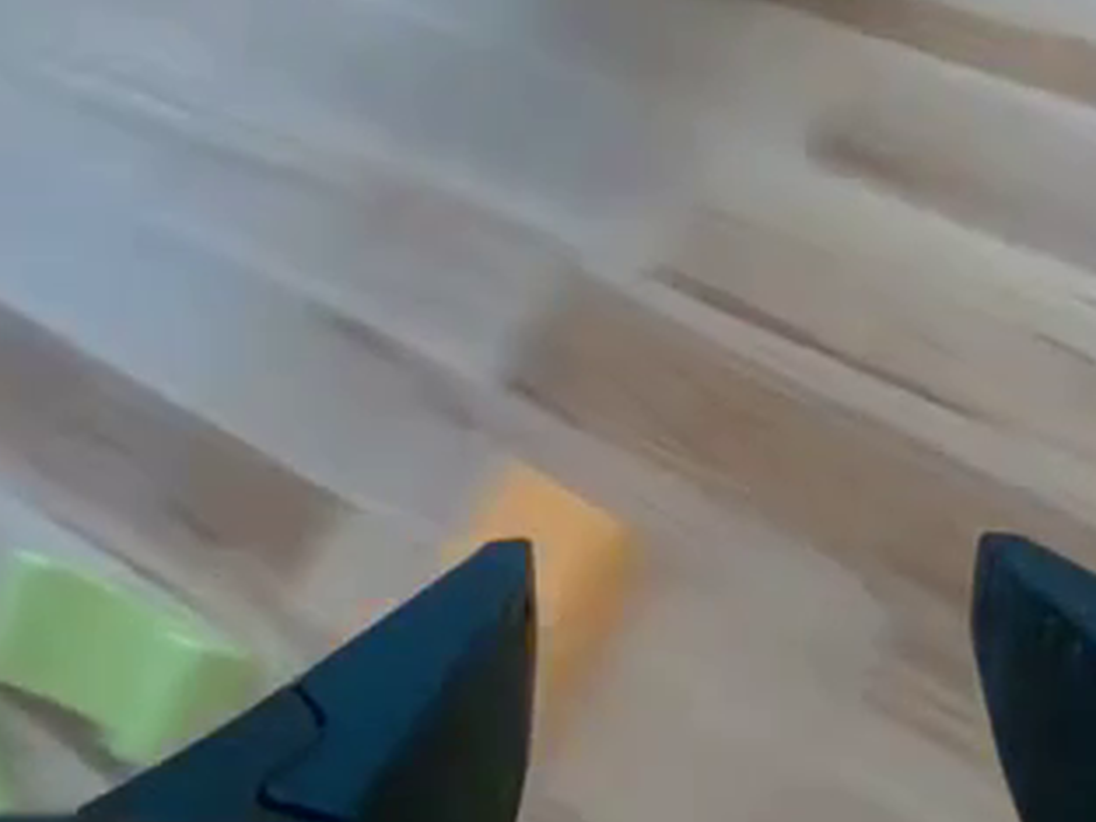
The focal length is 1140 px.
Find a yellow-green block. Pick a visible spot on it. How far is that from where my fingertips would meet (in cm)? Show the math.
Where the fingertips would meet: at (772, 586), depth ~ 10.9 cm
Yellow-green block: at (89, 645), depth ~ 27.7 cm
Ahead = object depth - fingertip depth = 27.7 - 10.9 = 16.8 cm
Right of the fingertips ~ -15.2 cm
Down from the fingertips ~ 4.3 cm
Total distance = sqrt(ahead**2 + right**2 + down**2) = sqrt(16.8**2 + (-15.2)**2 + 4.3**2) = 23.1 cm
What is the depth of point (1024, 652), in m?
0.092
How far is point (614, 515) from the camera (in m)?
0.280
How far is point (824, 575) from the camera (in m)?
0.265
